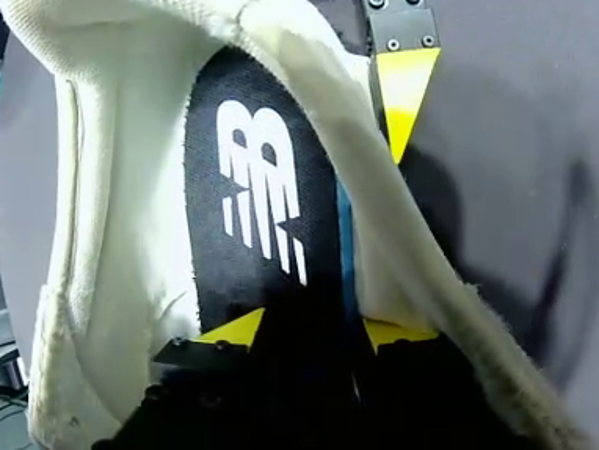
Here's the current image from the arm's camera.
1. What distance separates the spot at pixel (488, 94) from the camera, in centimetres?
~11.3 centimetres
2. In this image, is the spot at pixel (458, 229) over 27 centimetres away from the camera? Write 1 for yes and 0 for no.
0
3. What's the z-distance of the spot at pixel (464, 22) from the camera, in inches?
~4.4 inches
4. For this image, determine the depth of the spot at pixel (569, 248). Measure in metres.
~0.106 metres
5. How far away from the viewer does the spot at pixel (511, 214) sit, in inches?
~4.5 inches
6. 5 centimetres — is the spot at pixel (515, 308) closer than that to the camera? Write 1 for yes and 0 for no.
0
